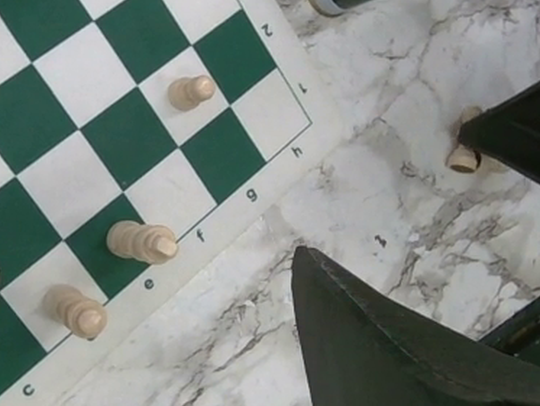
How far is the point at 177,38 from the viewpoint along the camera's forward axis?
1.022 feet

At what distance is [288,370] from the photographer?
353 mm

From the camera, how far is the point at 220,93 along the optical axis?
1.070ft

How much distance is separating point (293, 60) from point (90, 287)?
0.540 feet

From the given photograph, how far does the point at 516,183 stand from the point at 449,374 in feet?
1.301

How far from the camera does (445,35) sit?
1.353 ft

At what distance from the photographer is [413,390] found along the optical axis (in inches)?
3.19

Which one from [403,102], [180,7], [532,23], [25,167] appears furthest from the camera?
[532,23]

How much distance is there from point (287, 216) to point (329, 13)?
0.117 metres

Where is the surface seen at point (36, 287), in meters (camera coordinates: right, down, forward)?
(-0.107, 0.039, 0.276)

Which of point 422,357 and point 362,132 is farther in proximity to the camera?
point 362,132

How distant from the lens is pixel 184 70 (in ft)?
1.031

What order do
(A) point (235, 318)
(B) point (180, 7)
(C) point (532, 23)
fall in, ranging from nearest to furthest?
1. (B) point (180, 7)
2. (A) point (235, 318)
3. (C) point (532, 23)

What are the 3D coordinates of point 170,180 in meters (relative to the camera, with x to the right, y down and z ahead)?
(-0.051, -0.011, 0.310)

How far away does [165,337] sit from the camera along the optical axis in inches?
12.31

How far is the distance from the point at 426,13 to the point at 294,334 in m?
0.213

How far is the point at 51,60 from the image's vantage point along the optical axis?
27.7cm

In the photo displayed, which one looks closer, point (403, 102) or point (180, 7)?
point (180, 7)

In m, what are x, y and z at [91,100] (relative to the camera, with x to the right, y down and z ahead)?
(-0.085, -0.049, 0.288)

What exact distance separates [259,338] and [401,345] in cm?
25.8

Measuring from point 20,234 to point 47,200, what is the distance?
0.76 inches

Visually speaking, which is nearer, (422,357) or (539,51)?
(422,357)

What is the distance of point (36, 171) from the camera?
274 millimetres
